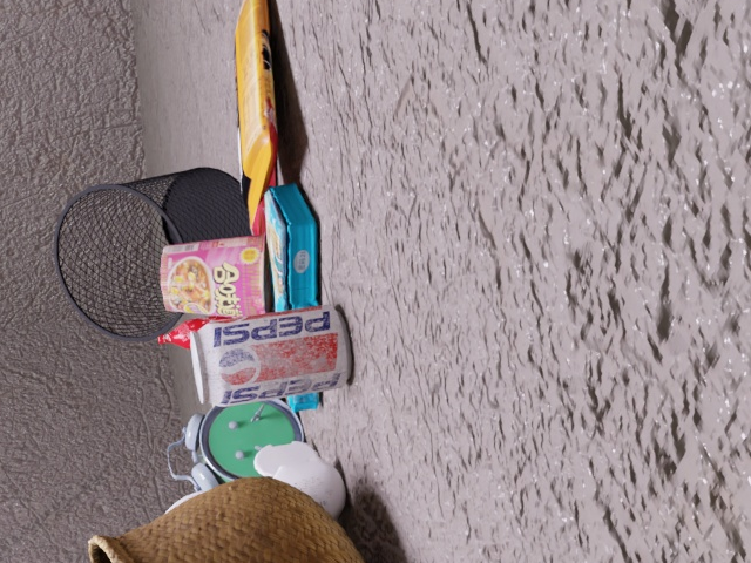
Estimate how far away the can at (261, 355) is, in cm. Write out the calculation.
Opposite edges: (191, 366), (350, 344)
True span ≈ 14.6 cm
Apparent span = sqrt((350 - 191)^2 + (366 - 344)^2) = 161 px
Focal length ≈ 1080 px
Depth = focal length * true span / apparent span = 1080 * 14.6 / 161 = 97.9 cm
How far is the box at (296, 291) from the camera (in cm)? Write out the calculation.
Opposite edges: (289, 184), (302, 411)
True span ≈ 23.2 cm
Apparent span = sqrt((302 - 289)^2 + (411 - 184)^2) = 227 px
Depth = focal length * true span / apparent span = 1080 * 23.2 / 227 = 110.4 cm
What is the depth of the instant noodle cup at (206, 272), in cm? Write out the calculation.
Opposite edges: (159, 278), (266, 278)
True span ≈ 11.2 cm
Apparent span = 266 - 159 = 107 px
Depth = focal length * true span / apparent span = 1080 * 11.2 / 107 = 113.0 cm
